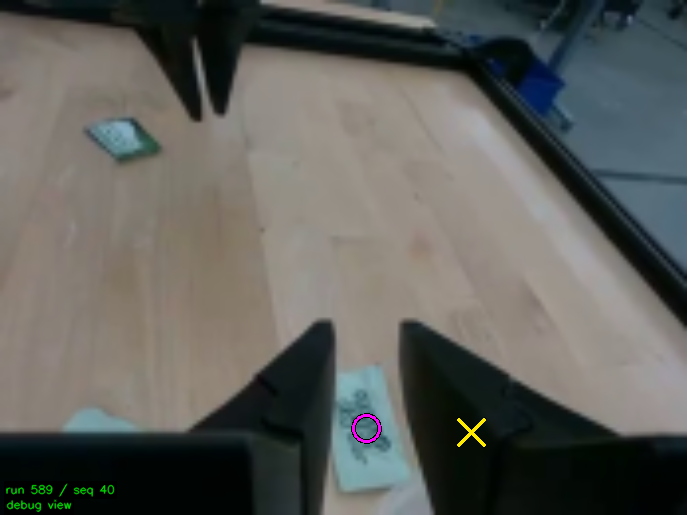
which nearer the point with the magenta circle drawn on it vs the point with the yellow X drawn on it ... the point with the yellow X drawn on it
